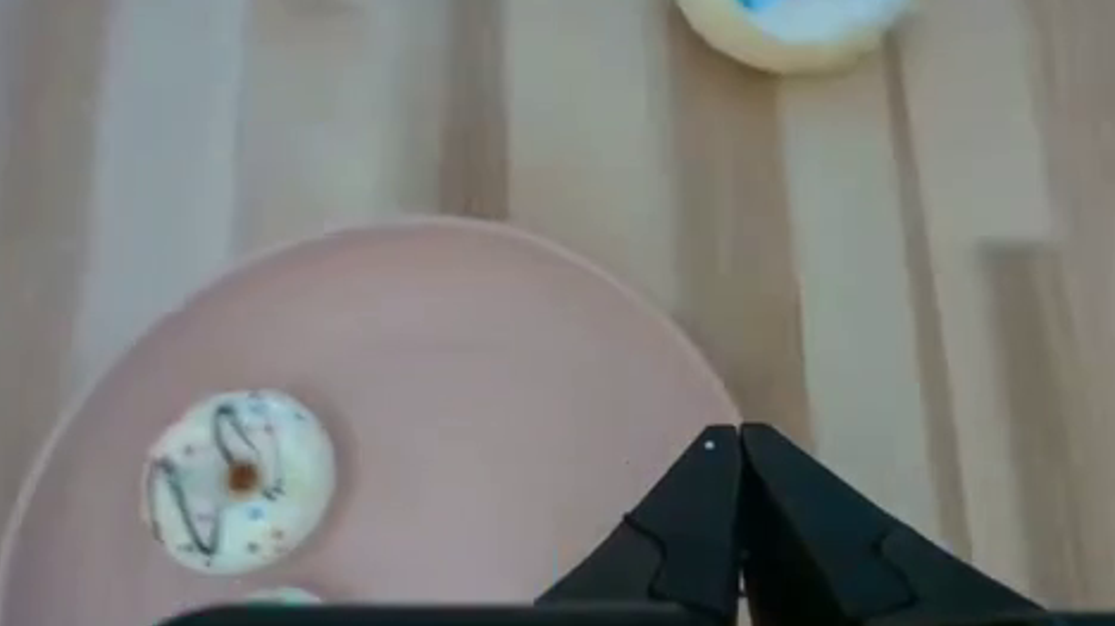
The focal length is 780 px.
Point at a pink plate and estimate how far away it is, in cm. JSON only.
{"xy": [511, 391], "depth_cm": 22.3}
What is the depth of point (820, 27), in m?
0.237
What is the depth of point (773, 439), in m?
0.100
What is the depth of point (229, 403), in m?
0.206
